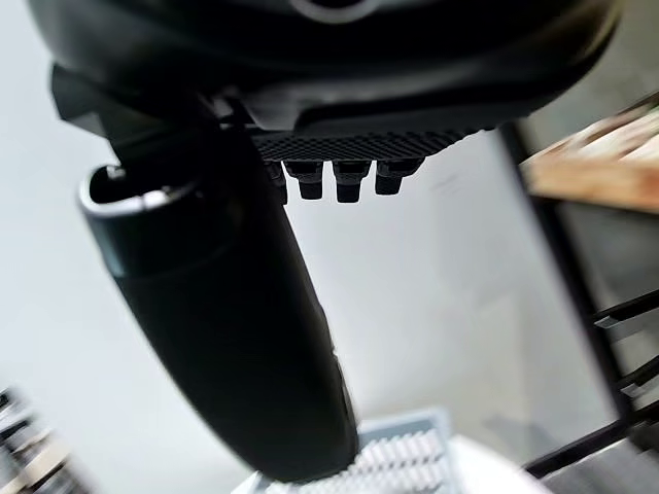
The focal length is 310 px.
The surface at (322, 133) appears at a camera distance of 61 millimeters.
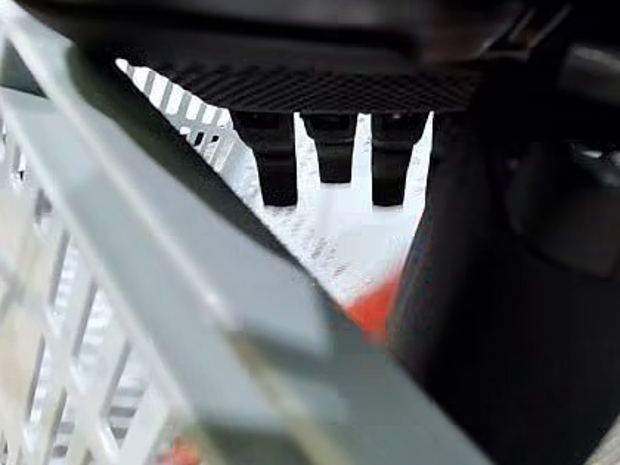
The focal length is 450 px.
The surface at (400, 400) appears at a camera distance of 64 millimeters.
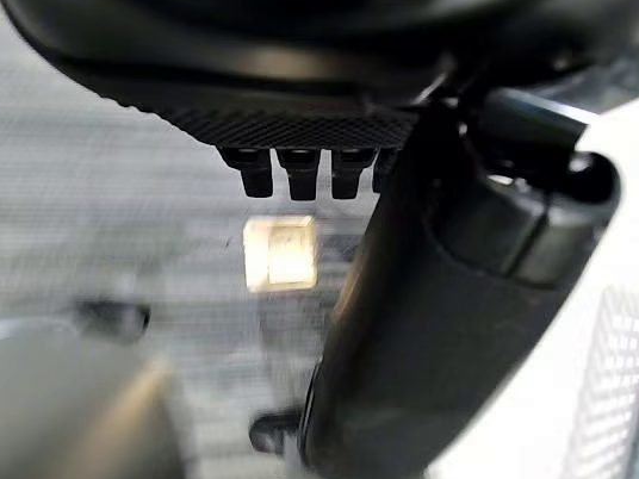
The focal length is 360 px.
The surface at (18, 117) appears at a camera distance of 560 millimeters.
